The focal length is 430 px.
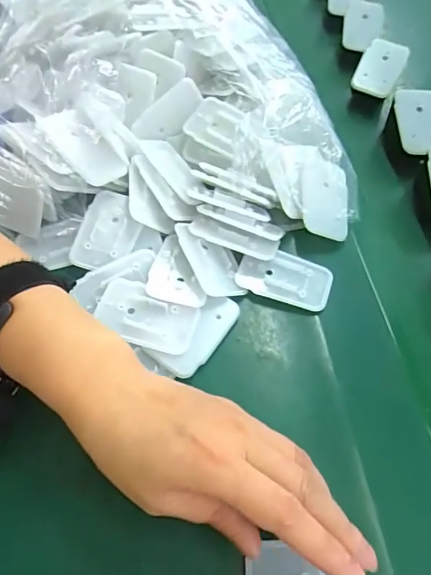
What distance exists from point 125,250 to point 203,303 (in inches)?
2.97

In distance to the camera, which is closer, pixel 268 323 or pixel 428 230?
pixel 268 323

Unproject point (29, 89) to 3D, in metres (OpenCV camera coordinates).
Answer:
(-0.152, -0.161, 0.351)

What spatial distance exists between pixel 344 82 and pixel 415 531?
524 millimetres

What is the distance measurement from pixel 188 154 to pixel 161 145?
0.079 ft

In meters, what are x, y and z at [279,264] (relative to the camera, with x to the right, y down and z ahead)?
(0.049, -0.018, 0.330)

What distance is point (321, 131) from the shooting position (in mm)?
342

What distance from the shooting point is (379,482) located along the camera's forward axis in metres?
0.55

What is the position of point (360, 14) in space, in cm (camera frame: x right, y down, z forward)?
(15.4, -29.1, 46.3)

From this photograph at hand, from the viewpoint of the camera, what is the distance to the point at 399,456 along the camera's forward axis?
0.55m

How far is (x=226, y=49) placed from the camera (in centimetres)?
36.7

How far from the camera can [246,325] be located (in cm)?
31.1

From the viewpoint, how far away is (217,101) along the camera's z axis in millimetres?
375

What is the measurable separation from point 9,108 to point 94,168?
9.5cm

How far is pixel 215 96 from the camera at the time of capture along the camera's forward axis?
0.38 metres

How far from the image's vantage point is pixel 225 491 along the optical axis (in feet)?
0.63

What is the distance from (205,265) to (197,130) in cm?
12.6

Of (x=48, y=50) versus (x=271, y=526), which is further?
(x=48, y=50)

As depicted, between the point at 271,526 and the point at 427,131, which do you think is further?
the point at 427,131

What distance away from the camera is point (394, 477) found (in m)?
0.55

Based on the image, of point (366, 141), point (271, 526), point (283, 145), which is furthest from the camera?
point (366, 141)

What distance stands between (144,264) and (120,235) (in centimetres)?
3.1

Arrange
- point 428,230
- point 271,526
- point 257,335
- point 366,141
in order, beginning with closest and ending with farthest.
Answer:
point 271,526
point 257,335
point 428,230
point 366,141
